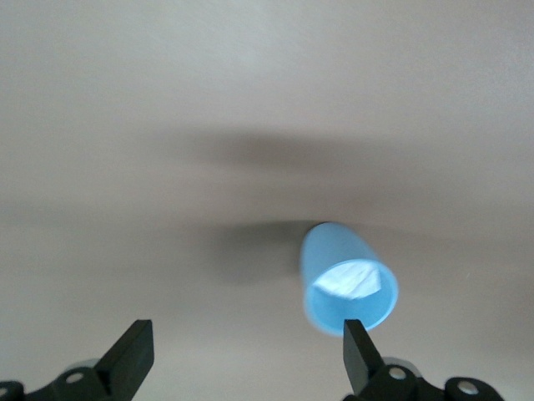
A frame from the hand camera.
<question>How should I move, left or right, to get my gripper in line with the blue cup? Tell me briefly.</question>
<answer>Right, no doubt.</answer>
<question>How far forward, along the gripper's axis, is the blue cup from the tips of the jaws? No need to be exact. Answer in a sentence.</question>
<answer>I'd say 162 mm.</answer>
